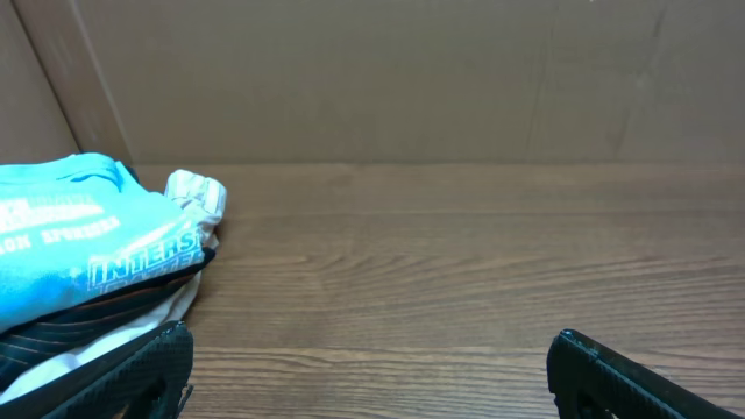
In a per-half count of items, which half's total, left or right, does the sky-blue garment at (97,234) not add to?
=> right
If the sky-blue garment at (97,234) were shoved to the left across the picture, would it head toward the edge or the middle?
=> the edge
